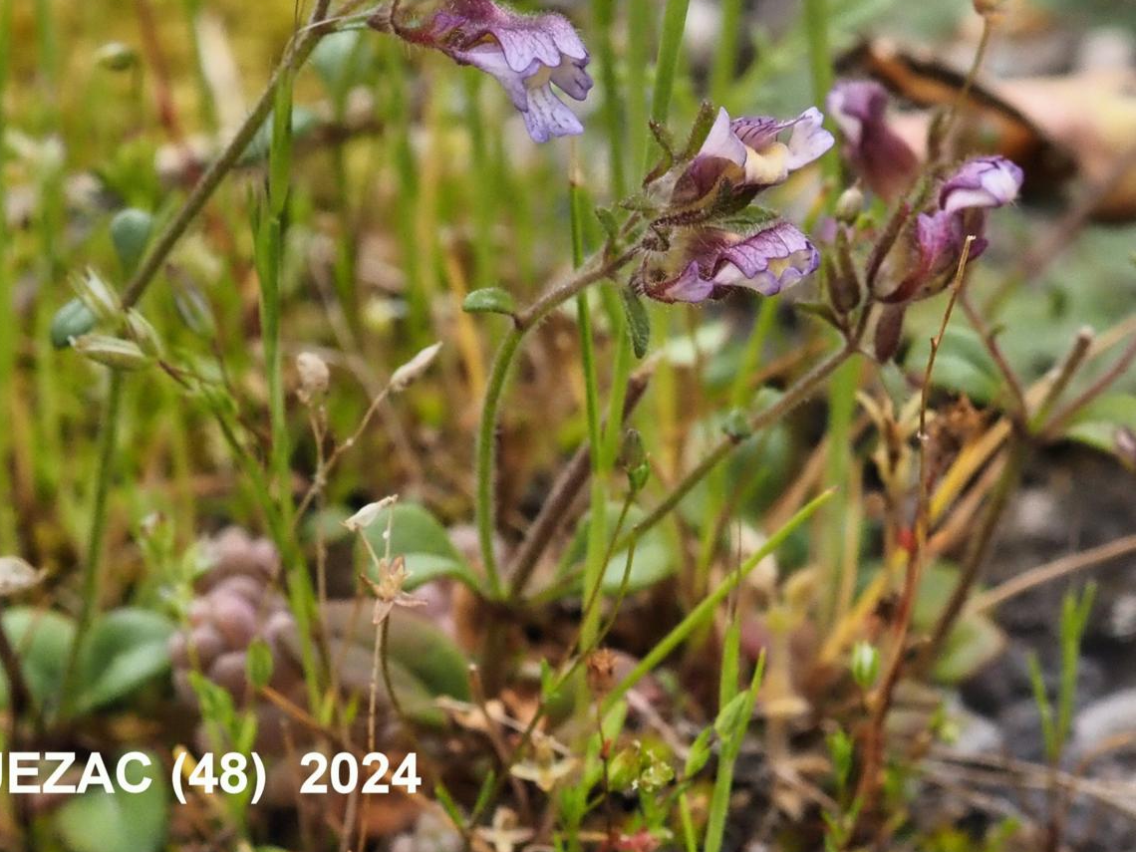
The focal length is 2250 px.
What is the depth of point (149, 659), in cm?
15.2
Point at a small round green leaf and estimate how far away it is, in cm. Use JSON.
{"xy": [118, 825], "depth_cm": 14.7}
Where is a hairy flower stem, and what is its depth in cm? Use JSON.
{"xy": [243, 132], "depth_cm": 12.8}
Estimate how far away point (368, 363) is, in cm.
19.0
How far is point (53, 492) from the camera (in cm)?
18.2
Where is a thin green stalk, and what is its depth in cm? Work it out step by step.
Pixel: (593, 427)
Edges: (577, 179), (593, 637)
Size in the image = sqrt((593 - 577)^2 + (637 - 179)^2) = 458 px
True size ≈ 2.7 cm
Depth = focal length * true size / size in the image = 2250 * 2.7 / 458 = 13.3 cm
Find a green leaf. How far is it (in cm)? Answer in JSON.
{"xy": [417, 546], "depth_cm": 14.5}
